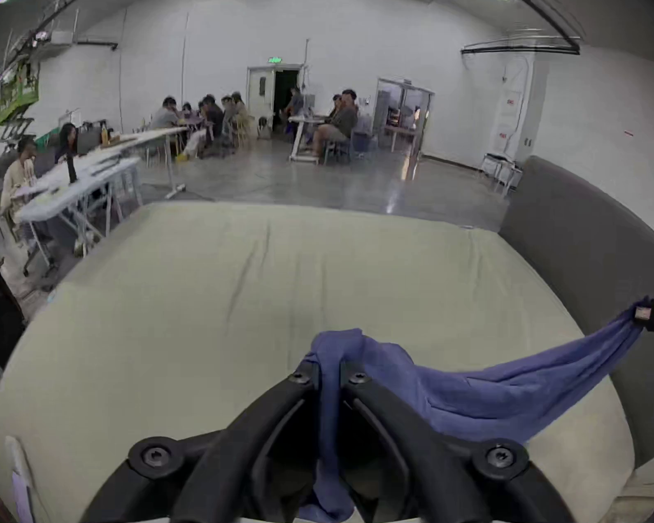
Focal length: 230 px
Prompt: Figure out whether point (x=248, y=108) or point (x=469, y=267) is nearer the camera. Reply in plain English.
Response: It looks like point (x=469, y=267) is nearer.

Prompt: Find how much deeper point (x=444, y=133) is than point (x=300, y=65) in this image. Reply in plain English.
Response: Close to 1.24 m.

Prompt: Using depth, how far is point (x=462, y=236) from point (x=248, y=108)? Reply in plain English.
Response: 6.47 m

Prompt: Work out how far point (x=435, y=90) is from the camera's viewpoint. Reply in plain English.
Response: 5.09 m or so.

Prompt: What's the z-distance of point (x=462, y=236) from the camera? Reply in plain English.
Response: Somewhere near 1.02 m.

